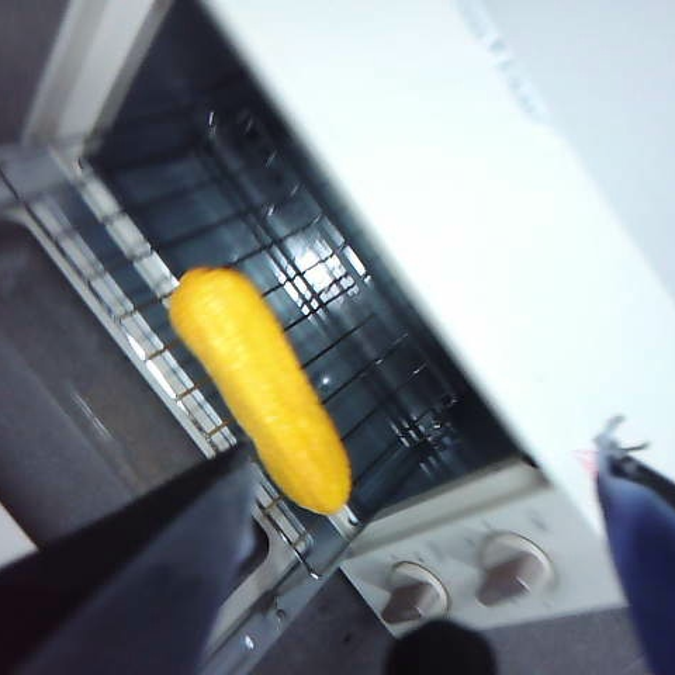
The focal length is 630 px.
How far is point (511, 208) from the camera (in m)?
0.326
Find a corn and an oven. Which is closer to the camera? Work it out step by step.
Corn: pixel (259, 388), depth ≈ 29.9 cm
Oven: pixel (532, 224), depth ≈ 33.3 cm
Compare the depths: 29.9 < 33.3
Closer to the camera: corn
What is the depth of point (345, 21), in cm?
29.1
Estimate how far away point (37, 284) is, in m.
0.354
